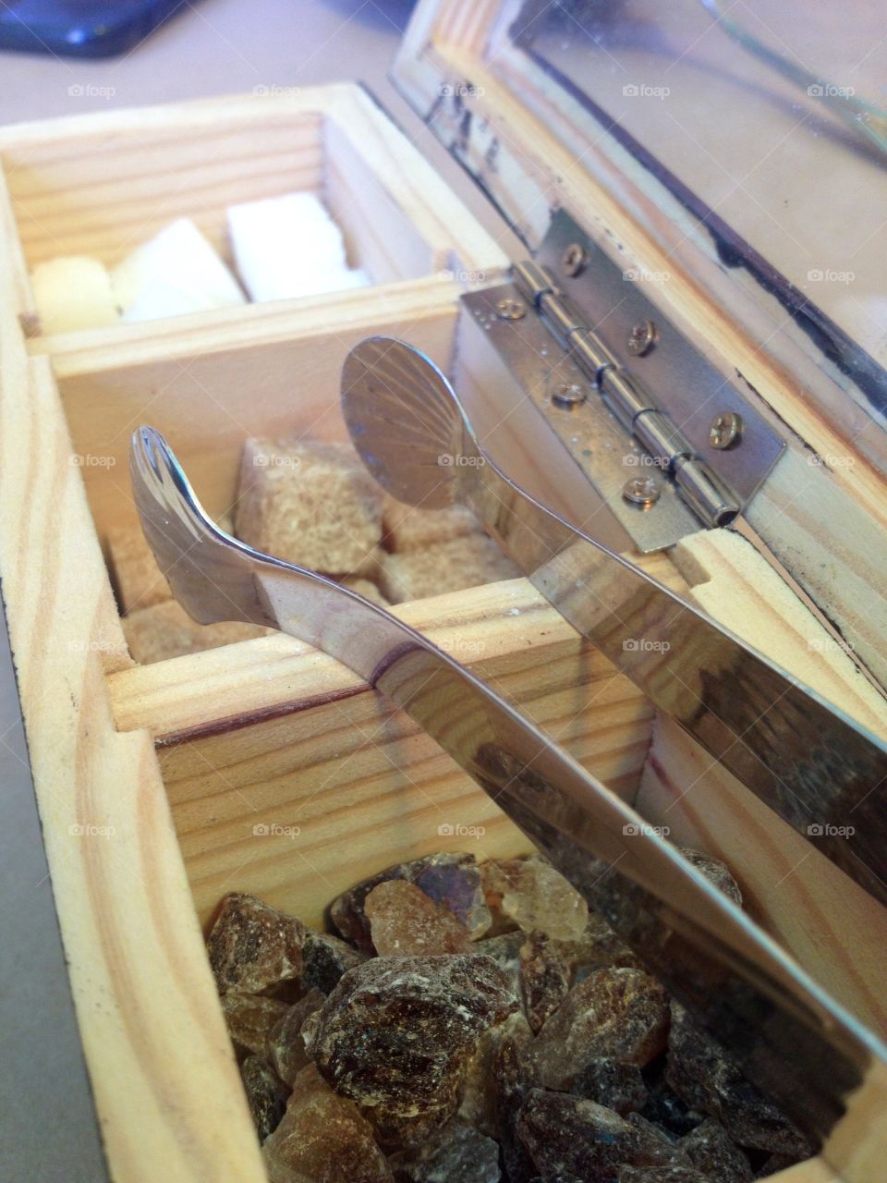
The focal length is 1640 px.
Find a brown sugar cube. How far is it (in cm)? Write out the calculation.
Location: (310, 506)
Edge pixels: (240, 464), (376, 547)
Size in pixels = √((376 − 240)² + (547 − 464)²) = 159 px
Real size ≈ 2.0 cm
Distance = focal length × real size / size in pixels = 1640 × 2.0 / 159 = 20.6 cm
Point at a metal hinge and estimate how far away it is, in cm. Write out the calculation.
Location: (620, 402)
Edge pixels: (518, 262), (734, 516)
Size in pixels = √((734 − 518)² + (516 − 262)²) = 333 px
Real size ≈ 3.9 cm
Distance = focal length × real size / size in pixels = 1640 × 3.9 / 333 = 19.2 cm
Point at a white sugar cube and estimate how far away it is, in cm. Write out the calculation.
Location: (290, 249)
Edge pixels: (228, 220), (368, 283)
Size in pixels = √((368 − 228)² + (283 − 220)²) = 154 px
Real size ≈ 2.3 cm
Distance = focal length × real size / size in pixels = 1640 × 2.3 / 154 = 24.5 cm
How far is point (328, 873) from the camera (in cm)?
17.7
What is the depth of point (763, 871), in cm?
16.9
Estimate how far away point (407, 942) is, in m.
0.168
